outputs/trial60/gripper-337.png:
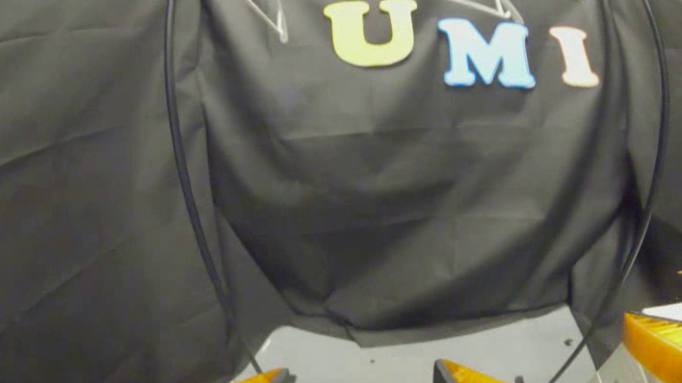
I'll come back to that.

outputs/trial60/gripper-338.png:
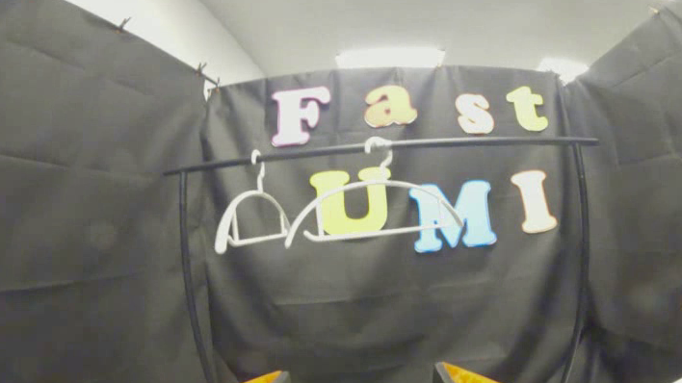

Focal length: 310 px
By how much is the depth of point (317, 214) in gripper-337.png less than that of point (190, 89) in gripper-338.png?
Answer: 25.5 centimetres
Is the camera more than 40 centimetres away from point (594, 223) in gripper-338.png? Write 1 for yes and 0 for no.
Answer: 1
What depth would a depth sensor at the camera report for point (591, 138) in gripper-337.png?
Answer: 82.0 centimetres
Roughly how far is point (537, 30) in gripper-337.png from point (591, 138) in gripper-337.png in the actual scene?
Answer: 47.6 centimetres
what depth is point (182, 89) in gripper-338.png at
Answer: 123.5 centimetres
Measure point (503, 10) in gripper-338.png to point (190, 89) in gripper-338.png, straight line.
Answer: 248.1 centimetres
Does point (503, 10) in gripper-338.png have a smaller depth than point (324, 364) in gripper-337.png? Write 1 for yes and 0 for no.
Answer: 0
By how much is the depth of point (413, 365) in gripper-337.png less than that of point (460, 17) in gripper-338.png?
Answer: 115.9 centimetres
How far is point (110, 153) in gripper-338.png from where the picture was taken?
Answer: 81.3 centimetres
